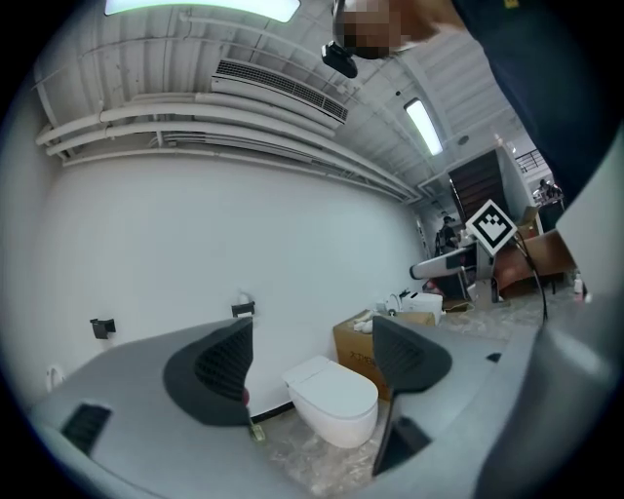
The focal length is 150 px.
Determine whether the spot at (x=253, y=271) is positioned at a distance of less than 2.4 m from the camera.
Yep.

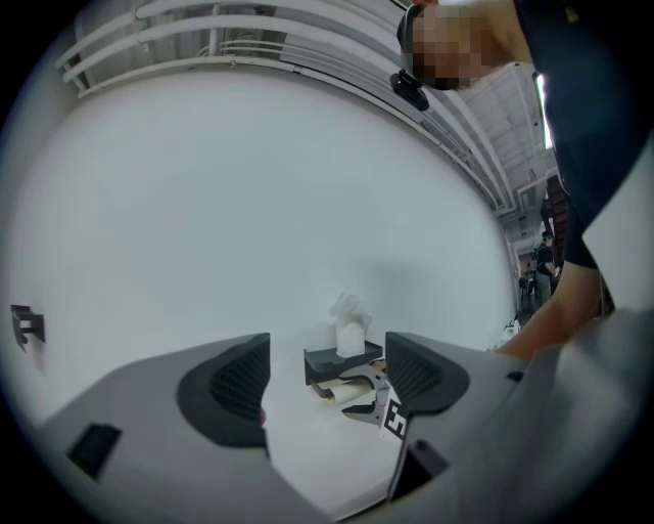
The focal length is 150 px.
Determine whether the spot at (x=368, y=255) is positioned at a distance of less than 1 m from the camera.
Yep.

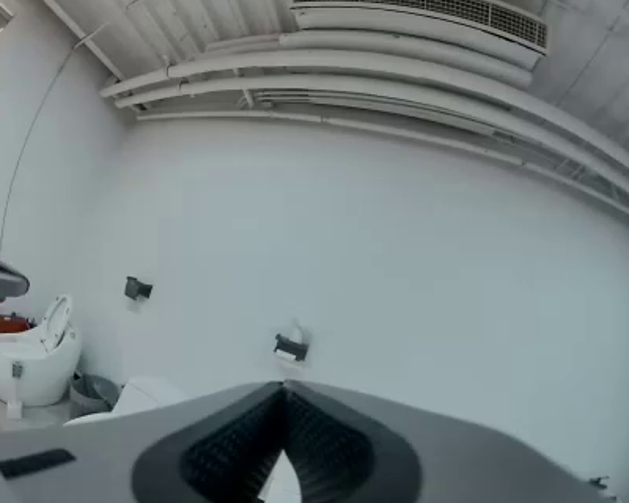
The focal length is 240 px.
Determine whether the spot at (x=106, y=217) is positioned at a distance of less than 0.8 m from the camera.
Nope.

